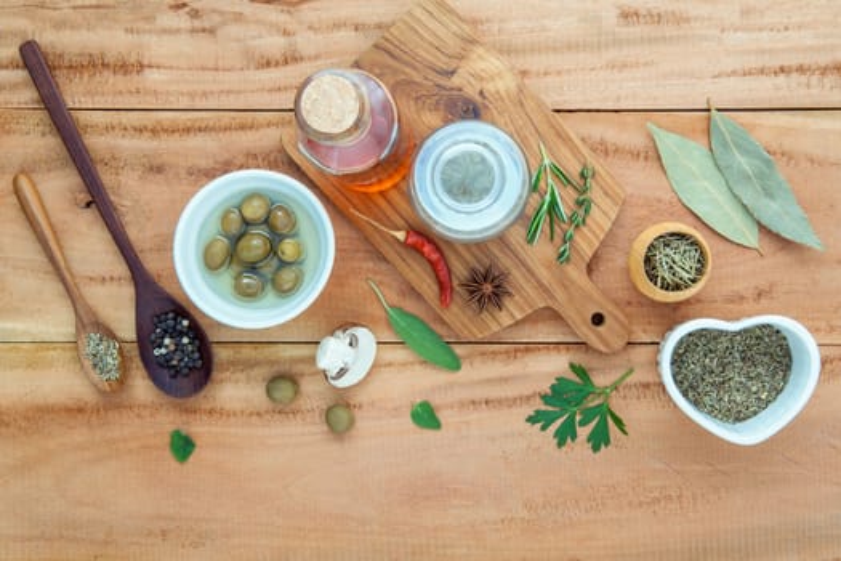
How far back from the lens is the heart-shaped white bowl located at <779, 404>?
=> Somewhere near 742 mm.
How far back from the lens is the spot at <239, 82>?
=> Somewhere near 772 mm.
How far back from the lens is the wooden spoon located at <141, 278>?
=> Somewhere near 769 mm.
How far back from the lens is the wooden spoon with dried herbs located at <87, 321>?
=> Somewhere near 776 mm.
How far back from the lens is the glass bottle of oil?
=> Somewhere near 689 mm.
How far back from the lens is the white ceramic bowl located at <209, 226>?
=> Somewhere near 744 mm.
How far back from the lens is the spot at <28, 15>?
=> That's 773 mm.
